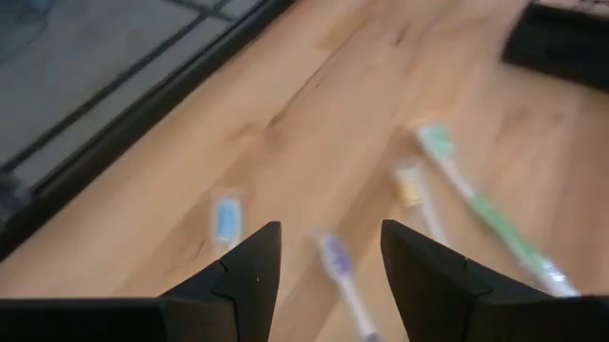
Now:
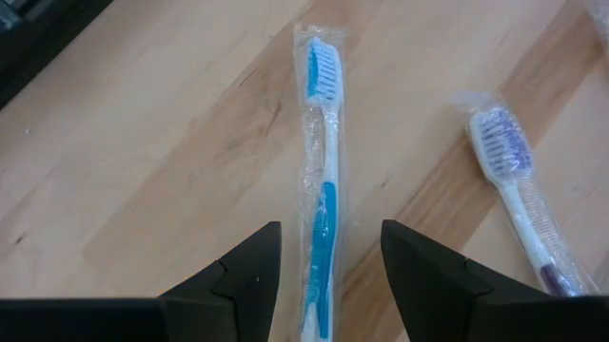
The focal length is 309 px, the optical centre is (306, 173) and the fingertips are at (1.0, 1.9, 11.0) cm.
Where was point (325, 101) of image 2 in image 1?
[229, 237]
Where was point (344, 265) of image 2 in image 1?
out of view
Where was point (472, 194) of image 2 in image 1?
[323, 293]
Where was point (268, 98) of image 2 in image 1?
[196, 236]
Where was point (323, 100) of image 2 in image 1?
[227, 236]
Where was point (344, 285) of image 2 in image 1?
out of view
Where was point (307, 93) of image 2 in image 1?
[217, 233]
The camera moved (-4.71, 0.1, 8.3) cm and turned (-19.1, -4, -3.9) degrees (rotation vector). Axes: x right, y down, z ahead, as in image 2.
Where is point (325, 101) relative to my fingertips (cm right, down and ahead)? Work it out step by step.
Match in image 1: (229, 237)
Lens distortion: small
Without the rotation = (229, 237) rotated by (19.1, 4, 3.9) degrees = (252, 128)
Parallax in x = 252 − 325 = -73 px
Pixels from centre = 252 − 306 = -54 px
Depth = (focal length × move right − pixels from centre × move ahead) ÷ parallax = (309 × (-4.71) − (-54) × 8.3) ÷ (-73) = (-1455.39 − (-448.2)) ÷ (-73) = -1007.19 ÷ (-73) = 13.8 cm
Right of the camera = (x − centre x) × depth ÷ focal length = (325 − 306) × 13.8 ÷ 309 = 0.8 cm
Down from the camera = (y − centre y) × depth ÷ focal length = (101 − 173) × 13.8 ÷ 309 = -3.2 cm
From the fingertips = (right, down, depth) − fingertips = (0.8, -3.2, 13.8) − (1.0, 1.9, 11.0) = (-0.2, -5.1, 2.8) cm
Would the fingertips close on that exact spot? no
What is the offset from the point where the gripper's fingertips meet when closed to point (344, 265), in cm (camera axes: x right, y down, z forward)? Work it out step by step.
Match in image 1: out of view, so can't triangulate
Depth ≈ 12.8 cm
Right of the camera = (x − centre x) × depth ÷ focal length = (344 − 306) × 12.8 ÷ 309 = 1.6 cm
Down from the camera = (y − centre y) × depth ÷ focal length = (265 − 173) × 12.8 ÷ 309 = 3.8 cm
From the fingertips = (right, down, depth) − fingertips = (1.6, 3.8, 12.8) − (1.0, 1.9, 11.0) = (0.6, 1.9, 1.8) cm
Would the fingertips close on that exact spot? no
